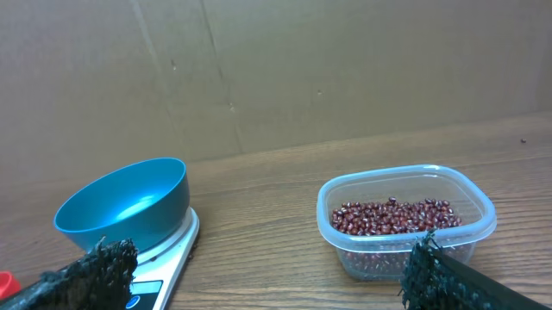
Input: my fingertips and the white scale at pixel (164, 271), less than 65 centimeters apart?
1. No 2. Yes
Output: 2
